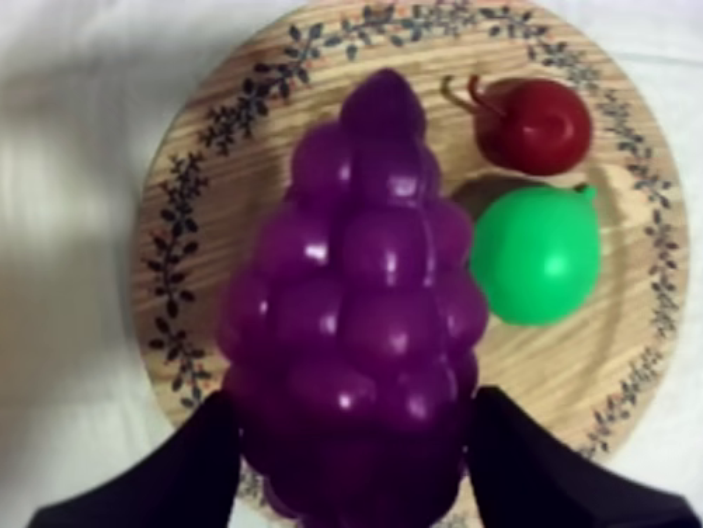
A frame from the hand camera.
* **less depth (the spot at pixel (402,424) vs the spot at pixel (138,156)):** The spot at pixel (402,424).
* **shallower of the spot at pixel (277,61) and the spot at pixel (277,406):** The spot at pixel (277,406).
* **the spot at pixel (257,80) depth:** 25.3 centimeters.
